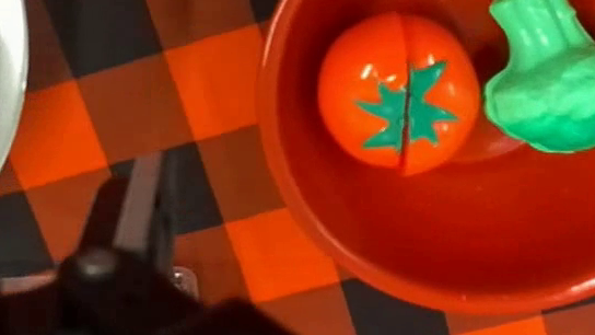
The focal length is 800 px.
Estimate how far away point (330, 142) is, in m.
0.313
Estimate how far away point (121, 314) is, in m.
0.105
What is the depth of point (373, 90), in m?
0.285
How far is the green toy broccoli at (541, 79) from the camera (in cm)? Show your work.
Physical size ~ 4.7 cm
Edge pixels: (500, 130), (584, 29)
Size in pixels = sqrt((584 - 500)**2 + (130 - 29)**2) = 131 px
Depth = focal length * physical size / size in pixels = 800 * 4.7 / 131 = 28.7 cm
